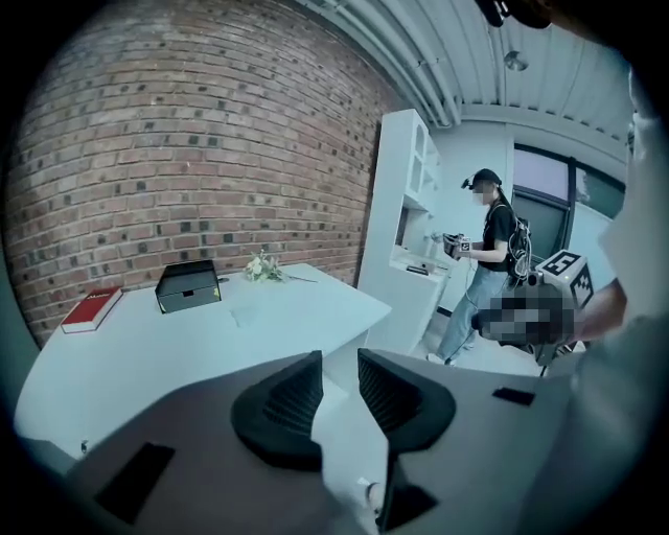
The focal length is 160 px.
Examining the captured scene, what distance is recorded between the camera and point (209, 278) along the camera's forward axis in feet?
1.516

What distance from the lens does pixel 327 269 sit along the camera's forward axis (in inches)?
44.28

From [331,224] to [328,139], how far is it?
1.732 feet

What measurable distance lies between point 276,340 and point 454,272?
2199 mm

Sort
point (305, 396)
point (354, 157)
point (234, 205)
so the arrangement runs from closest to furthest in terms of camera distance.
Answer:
point (305, 396) → point (234, 205) → point (354, 157)

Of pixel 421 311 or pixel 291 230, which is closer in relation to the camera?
pixel 291 230

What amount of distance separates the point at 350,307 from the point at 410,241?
135.0 cm

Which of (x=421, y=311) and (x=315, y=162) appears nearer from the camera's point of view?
(x=315, y=162)

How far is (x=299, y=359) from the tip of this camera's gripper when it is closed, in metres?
0.037

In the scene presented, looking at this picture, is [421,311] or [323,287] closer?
[323,287]

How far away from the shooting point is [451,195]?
1.586m

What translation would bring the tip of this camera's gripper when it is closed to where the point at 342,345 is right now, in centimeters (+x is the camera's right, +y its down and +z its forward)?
(0.5, 13.8, 27.9)

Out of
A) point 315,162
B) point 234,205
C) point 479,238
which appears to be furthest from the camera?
point 479,238

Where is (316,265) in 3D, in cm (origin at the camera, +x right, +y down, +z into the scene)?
(-14.0, -3.8, 104.1)

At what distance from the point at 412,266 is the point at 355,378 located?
83.1 cm

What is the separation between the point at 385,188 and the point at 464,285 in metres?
1.661

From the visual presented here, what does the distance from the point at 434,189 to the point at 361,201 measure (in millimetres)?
937

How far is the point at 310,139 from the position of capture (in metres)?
0.707

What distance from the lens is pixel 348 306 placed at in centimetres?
55.6

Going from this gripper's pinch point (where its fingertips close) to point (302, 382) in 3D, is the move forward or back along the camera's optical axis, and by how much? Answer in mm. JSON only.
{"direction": "back", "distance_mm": 28}

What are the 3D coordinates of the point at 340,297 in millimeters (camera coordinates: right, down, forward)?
(12, 100, 612)

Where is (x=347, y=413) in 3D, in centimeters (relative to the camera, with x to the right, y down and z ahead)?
(6.1, 84.7, 75.6)

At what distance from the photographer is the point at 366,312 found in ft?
1.729

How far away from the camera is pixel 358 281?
4.768 ft

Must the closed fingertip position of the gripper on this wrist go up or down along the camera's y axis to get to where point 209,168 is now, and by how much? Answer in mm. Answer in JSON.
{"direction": "up", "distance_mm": 469}

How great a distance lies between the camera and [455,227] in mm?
1617

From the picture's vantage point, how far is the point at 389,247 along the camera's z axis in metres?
1.081
